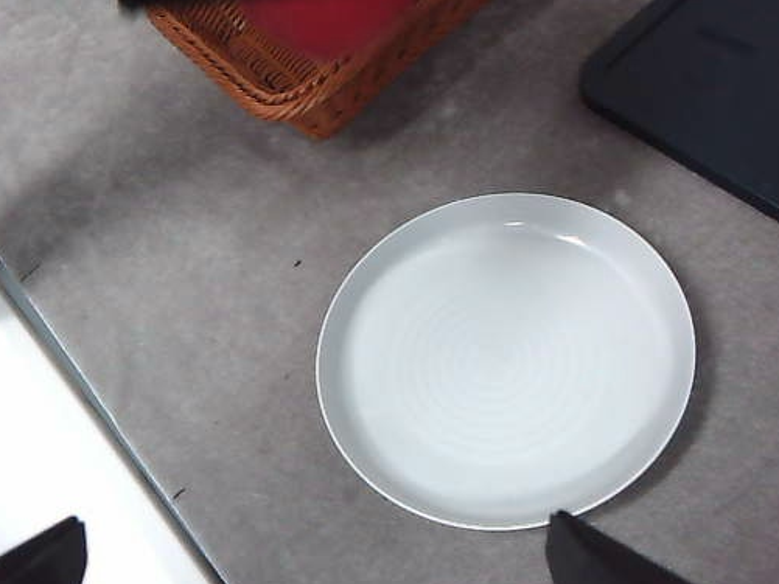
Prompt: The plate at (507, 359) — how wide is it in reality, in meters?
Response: 0.187 meters

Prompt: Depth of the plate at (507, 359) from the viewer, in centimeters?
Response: 36.8 centimeters

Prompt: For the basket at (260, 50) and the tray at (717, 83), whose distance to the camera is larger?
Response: the basket

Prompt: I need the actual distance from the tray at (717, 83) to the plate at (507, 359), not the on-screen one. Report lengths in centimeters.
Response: 19.5 centimeters

